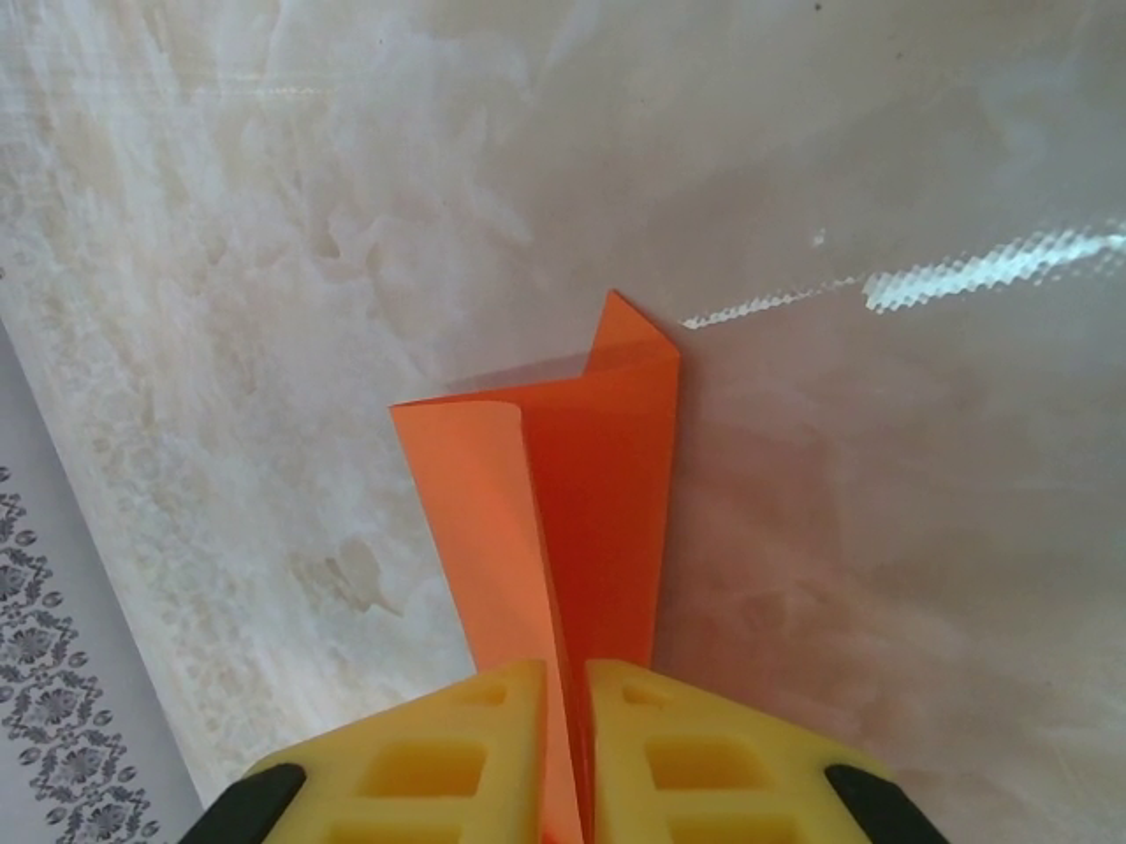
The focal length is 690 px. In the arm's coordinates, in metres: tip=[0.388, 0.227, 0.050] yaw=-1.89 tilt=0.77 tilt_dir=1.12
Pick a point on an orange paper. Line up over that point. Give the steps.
Orange paper: pixel (541, 479)
Spot straight below the gripper: (722, 575)
Offset right in the image ≈ -0.034 m
Offset up in the image ≈ 0.011 m
Image right, in the arm's axes = (cos(yaw), sin(yaw)) = (cos(-1.89), sin(-1.89)) = (-0.314, -0.949)
Image up, in the arm's axes = (-sin(yaw), cos(yaw)) = (0.949, -0.314)
Move = offset right × image right + offset up × image up = -0.034 × (-0.314, -0.949) + 0.011 × (0.949, -0.314) = (0.021, 0.029) m
New position = tip + move = (0.388, 0.227) + (0.021, 0.029) = (0.409, 0.256) m
Distance to move = √(0.021² + 0.029²) = 0.036 m
Already lined up (within 0.02 m)? 0.036 ≥ 0.02, so no
